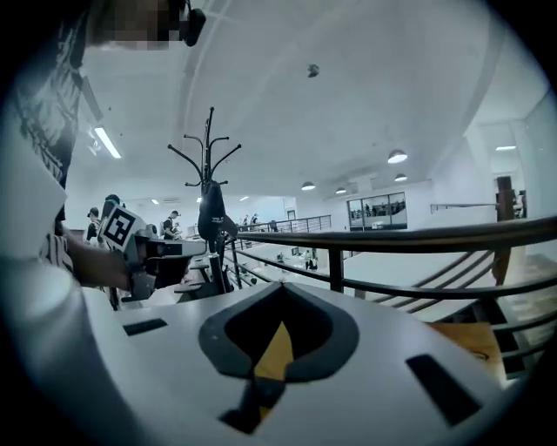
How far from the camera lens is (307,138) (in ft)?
11.395

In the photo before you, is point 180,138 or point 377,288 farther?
point 180,138

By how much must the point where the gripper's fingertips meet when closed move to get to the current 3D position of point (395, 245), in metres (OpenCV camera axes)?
(0.403, 0.041, 0.265)

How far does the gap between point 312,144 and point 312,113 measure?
123.8 cm

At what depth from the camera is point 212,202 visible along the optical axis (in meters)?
0.546

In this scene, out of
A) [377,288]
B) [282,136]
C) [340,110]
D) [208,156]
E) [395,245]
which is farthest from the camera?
[282,136]

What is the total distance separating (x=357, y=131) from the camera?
3051mm

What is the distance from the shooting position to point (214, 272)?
0.596m

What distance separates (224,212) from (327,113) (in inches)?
133.37

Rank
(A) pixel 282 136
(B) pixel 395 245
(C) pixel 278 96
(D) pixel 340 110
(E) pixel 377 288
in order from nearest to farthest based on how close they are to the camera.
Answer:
1. (B) pixel 395 245
2. (E) pixel 377 288
3. (C) pixel 278 96
4. (D) pixel 340 110
5. (A) pixel 282 136

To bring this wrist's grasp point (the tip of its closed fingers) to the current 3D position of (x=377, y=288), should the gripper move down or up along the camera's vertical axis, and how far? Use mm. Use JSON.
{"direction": "down", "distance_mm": 238}

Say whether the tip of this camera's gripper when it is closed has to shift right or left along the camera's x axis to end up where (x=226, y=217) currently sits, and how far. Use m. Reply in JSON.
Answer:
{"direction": "left", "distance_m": 0.278}

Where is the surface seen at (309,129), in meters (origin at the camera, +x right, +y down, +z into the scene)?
(0.723, -2.398, 3.108)

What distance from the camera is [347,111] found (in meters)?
2.394

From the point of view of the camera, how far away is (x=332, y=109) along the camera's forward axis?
2.384 meters

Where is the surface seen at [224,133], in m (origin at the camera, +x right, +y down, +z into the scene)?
(-1.540, -2.231, 2.942)

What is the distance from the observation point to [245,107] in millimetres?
2259

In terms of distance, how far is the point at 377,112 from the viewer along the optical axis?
2213mm

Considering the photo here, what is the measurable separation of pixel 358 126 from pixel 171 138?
4.854 m

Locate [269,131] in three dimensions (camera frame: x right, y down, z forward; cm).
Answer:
(-35.2, -232.8, 311.8)

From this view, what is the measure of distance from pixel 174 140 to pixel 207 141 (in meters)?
3.455

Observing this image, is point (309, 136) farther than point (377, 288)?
Yes

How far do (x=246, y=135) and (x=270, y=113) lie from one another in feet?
3.169

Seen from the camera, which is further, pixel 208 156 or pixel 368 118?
pixel 368 118

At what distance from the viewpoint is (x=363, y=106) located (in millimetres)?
2142

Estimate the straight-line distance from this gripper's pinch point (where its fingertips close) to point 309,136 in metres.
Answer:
4.169

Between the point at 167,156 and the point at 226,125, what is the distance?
2.064 metres
